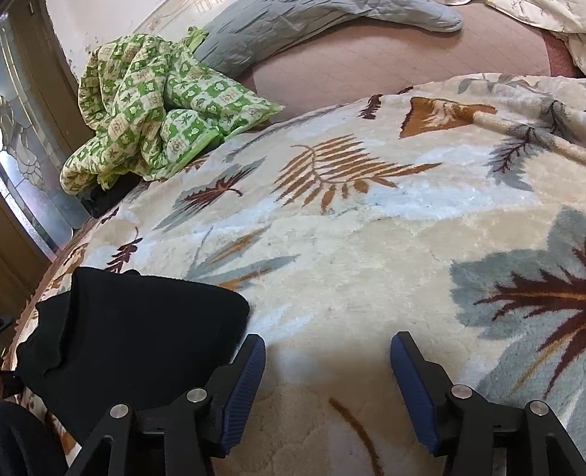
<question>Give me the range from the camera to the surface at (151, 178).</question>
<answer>Around 60 cm.</answer>
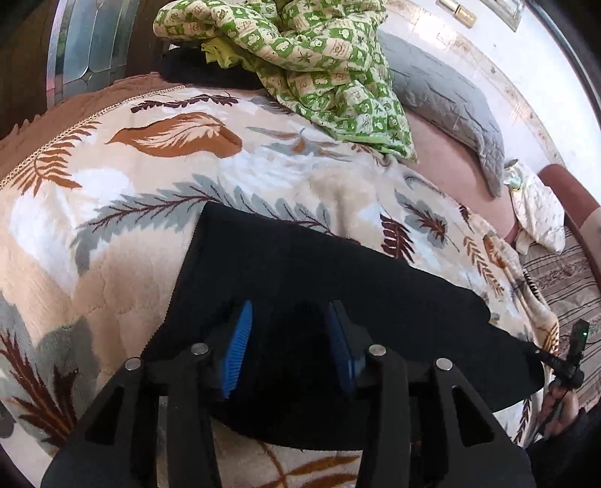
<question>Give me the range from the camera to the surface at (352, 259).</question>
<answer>Around 15 cm.</answer>
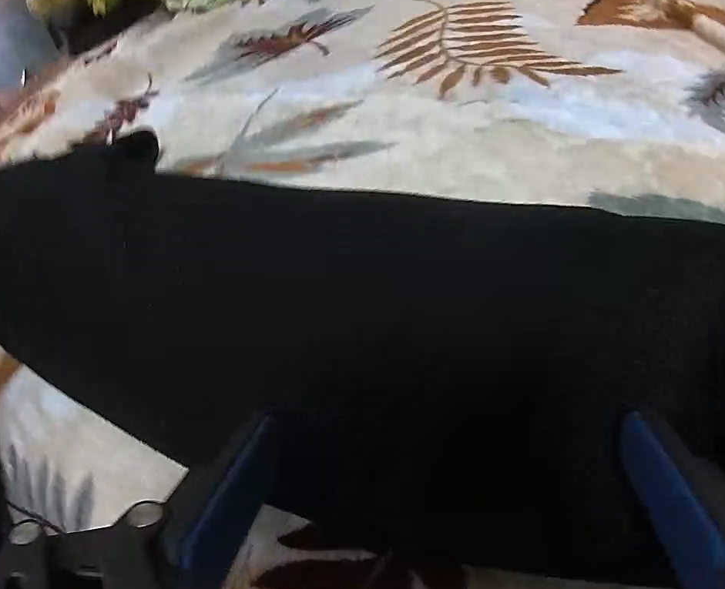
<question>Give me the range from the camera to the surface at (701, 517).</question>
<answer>Around 6 cm.</answer>
